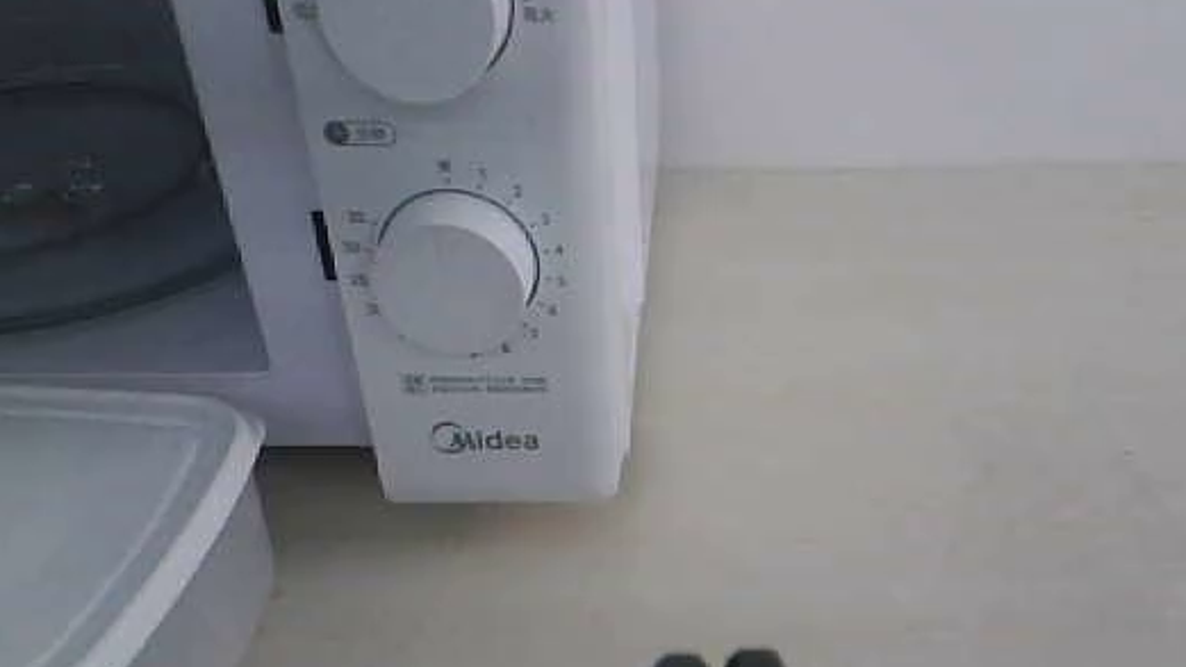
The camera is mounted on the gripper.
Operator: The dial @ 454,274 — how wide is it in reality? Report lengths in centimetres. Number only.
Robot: 4
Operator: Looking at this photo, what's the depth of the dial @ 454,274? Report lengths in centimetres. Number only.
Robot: 32
